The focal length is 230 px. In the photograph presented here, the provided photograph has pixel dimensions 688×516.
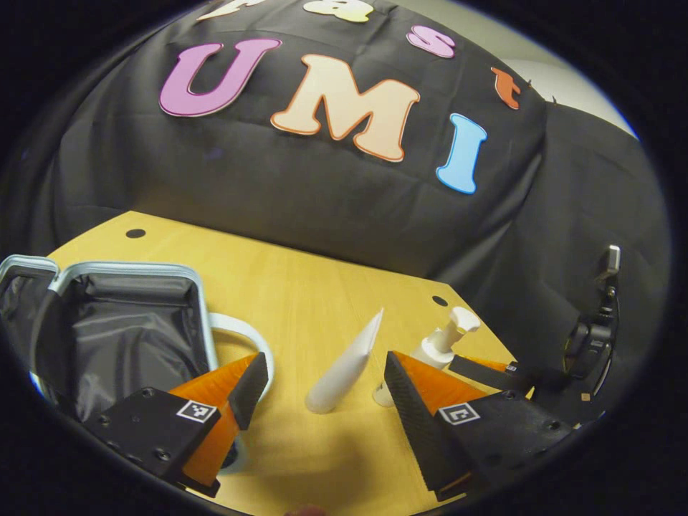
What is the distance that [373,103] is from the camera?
437 millimetres

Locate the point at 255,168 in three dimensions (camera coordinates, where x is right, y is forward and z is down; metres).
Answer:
(-0.201, 0.465, -0.236)

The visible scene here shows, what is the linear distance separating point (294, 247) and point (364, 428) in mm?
504

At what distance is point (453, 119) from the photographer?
511 mm

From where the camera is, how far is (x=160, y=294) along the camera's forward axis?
0.786 ft

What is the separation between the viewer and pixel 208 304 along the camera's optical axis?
31.0 centimetres

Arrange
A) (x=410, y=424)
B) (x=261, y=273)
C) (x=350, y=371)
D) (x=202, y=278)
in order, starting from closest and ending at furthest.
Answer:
(x=410, y=424)
(x=350, y=371)
(x=202, y=278)
(x=261, y=273)

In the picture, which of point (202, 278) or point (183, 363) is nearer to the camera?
point (183, 363)

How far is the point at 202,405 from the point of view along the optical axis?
5.8 centimetres

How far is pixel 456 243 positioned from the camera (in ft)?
2.217

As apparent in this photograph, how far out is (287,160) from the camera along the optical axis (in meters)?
0.470

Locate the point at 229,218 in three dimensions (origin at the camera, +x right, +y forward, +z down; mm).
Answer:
(-289, 524, -117)

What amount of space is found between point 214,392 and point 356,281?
19.66 inches

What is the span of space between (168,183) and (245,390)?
605 mm

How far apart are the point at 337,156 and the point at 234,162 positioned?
0.242 metres

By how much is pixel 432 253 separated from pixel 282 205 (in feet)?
1.545

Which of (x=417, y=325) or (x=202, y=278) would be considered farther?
(x=417, y=325)

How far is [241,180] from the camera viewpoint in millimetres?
475

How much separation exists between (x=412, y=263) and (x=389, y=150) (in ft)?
1.258

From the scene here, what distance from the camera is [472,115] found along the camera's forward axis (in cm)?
51.0

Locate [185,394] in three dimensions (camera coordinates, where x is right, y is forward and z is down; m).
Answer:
(-0.069, 0.066, 0.069)

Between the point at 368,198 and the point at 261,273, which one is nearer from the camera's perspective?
the point at 261,273

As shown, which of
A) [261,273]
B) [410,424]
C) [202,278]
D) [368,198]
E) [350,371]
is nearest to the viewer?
[410,424]
